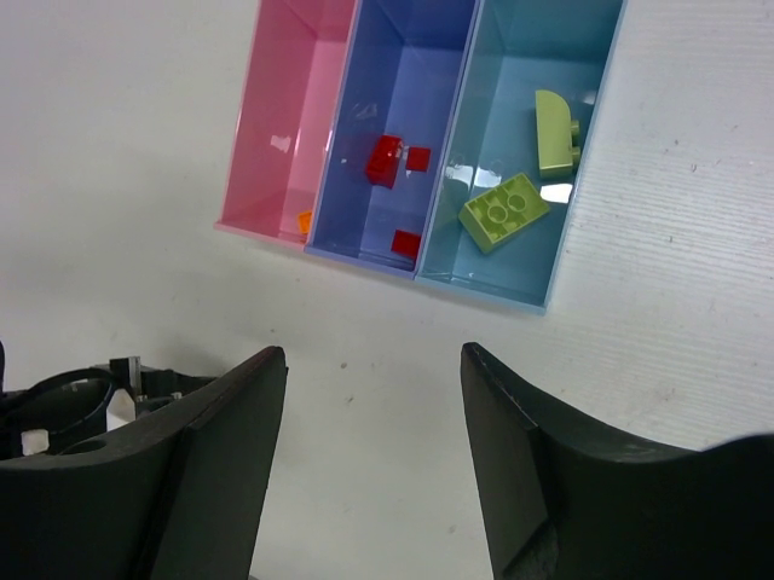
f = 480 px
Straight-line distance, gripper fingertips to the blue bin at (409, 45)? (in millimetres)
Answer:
278 mm
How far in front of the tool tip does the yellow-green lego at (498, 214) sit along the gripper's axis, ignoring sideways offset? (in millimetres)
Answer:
156 mm
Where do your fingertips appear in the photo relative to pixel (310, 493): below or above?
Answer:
Above
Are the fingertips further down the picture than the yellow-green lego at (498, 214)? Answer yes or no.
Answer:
Yes
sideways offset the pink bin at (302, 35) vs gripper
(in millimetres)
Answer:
Left: 58 mm
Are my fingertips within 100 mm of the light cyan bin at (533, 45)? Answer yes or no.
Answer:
No
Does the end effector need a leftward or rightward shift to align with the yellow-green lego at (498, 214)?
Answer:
Right
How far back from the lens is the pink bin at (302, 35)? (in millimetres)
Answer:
354 mm
